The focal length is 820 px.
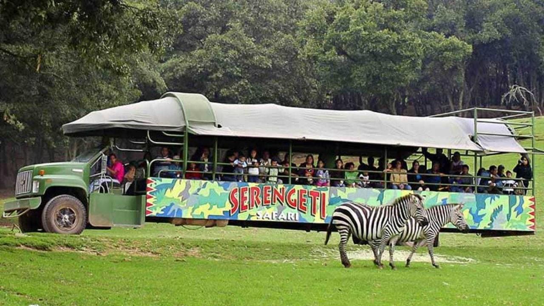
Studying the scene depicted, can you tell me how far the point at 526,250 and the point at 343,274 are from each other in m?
10.0

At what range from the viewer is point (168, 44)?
19297 millimetres

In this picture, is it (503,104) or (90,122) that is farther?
(503,104)

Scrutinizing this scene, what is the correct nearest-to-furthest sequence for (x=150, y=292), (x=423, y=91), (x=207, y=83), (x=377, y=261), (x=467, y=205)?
(x=150, y=292), (x=377, y=261), (x=467, y=205), (x=207, y=83), (x=423, y=91)

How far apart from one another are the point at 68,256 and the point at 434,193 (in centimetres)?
982

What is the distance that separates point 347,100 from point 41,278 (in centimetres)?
6505

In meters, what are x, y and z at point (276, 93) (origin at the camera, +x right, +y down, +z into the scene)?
(0.34, -4.11, 56.16)

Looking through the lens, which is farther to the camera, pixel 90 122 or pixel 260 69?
pixel 260 69

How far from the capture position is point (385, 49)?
60.0 meters

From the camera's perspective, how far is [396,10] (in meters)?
65.1

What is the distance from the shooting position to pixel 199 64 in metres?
55.2

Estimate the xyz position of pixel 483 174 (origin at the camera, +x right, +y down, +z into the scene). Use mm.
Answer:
(5965, 595, 23047)

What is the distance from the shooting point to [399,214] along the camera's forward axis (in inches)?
719

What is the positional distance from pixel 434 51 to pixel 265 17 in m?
14.2

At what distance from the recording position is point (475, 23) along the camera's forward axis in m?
75.1

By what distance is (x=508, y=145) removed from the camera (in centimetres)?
2270

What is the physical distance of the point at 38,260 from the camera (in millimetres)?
15766

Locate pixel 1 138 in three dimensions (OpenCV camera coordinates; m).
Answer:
(-14.90, -0.78, 44.91)

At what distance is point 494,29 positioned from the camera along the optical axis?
235ft

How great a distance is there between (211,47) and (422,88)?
22.5 metres

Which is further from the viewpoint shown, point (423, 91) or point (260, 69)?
point (423, 91)

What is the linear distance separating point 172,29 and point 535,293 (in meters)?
9.96

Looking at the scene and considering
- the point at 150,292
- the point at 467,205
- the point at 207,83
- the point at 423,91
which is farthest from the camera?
the point at 423,91
